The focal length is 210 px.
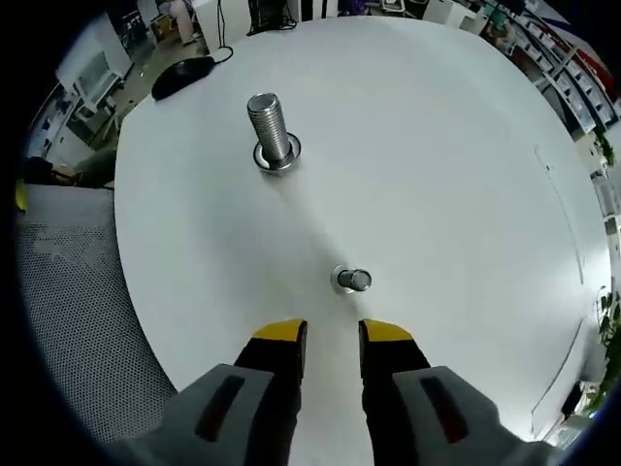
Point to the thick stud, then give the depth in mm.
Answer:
(272, 130), 107 mm

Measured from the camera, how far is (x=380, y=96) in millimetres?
182

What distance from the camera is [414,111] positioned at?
17.9 cm

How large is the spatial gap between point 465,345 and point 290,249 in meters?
0.177

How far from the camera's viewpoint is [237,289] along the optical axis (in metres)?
0.136

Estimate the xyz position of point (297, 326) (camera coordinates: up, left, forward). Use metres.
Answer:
(-0.054, 0.014, 0.101)

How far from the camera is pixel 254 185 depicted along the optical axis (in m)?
0.154

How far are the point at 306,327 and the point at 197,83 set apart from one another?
324mm

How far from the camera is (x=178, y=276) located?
13.6 cm

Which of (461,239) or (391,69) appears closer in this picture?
(461,239)

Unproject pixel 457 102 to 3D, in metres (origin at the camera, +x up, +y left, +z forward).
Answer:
(0.173, -0.185, 0.191)

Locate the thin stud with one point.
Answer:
(352, 279)

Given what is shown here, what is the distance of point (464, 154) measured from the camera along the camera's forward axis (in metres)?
0.169

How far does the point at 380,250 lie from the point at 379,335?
66 millimetres

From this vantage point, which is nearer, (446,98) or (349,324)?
(349,324)

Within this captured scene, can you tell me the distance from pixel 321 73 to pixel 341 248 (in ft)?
0.673

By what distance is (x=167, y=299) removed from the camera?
0.430 feet

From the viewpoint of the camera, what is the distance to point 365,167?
0.524 feet

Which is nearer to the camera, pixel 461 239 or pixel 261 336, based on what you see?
pixel 261 336
